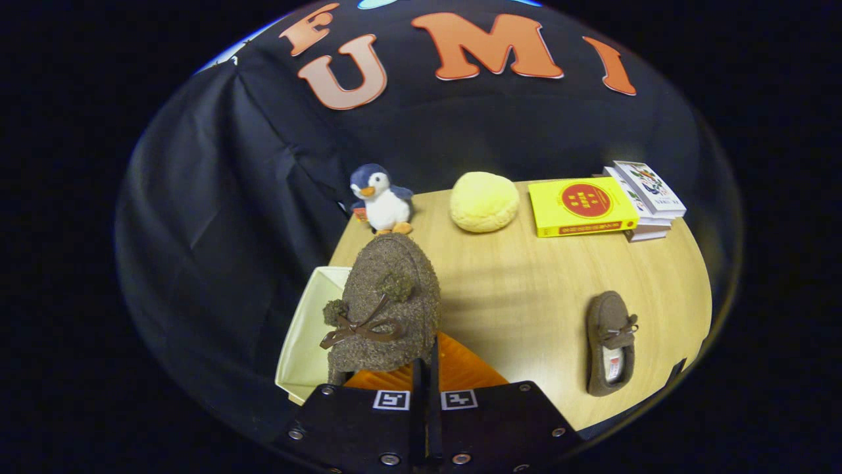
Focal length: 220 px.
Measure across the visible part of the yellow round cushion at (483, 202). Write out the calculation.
Real span ≈ 16.0 cm
Opposite edges: (449, 202), (520, 202)
Span in pixels = 520 - 449 = 71 px
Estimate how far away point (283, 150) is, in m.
0.619
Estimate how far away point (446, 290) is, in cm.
44.8
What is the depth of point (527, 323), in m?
0.341
